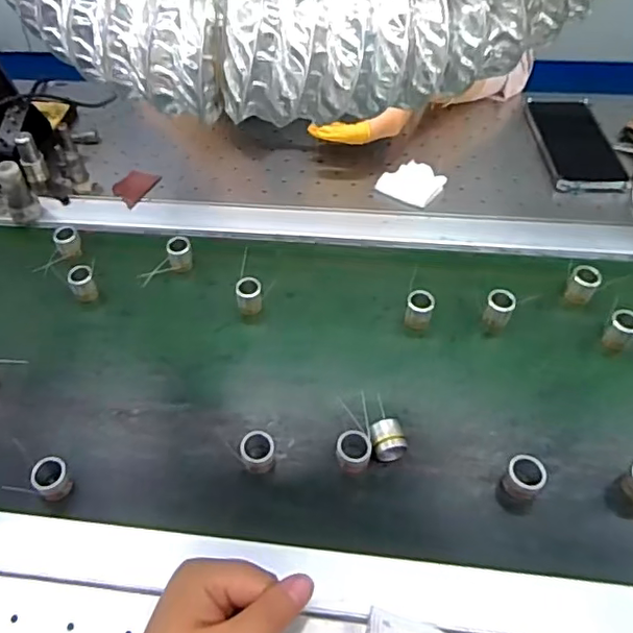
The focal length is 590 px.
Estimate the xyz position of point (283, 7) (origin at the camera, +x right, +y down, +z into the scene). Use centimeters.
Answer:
(-1.5, -13.9, 25.4)

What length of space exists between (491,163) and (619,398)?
301 millimetres

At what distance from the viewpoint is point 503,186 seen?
0.668 m

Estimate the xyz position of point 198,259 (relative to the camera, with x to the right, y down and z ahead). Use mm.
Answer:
(-120, -59, 587)

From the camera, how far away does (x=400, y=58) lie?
0.903ft

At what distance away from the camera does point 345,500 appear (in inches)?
17.91

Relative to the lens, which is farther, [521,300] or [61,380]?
[521,300]

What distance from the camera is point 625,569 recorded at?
0.452m

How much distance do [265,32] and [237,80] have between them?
2.6 cm

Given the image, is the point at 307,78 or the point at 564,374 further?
the point at 564,374

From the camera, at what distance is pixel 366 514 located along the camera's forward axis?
44.9 cm

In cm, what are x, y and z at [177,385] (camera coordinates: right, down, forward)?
(-12.1, 5.8, 51.1)

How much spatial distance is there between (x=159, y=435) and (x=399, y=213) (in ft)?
1.086

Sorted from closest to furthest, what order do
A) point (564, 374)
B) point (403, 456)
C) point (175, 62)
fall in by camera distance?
point (175, 62)
point (403, 456)
point (564, 374)

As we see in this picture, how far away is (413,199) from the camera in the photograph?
637 mm

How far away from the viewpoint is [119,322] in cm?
54.8

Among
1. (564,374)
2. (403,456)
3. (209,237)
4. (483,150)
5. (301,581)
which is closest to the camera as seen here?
(301,581)

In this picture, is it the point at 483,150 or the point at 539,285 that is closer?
the point at 539,285

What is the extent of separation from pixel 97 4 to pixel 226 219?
366mm

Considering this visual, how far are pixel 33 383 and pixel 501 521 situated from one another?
0.391 meters

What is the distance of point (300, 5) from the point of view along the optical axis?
0.253 metres

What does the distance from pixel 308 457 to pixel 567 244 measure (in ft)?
1.159

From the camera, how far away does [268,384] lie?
0.514 m
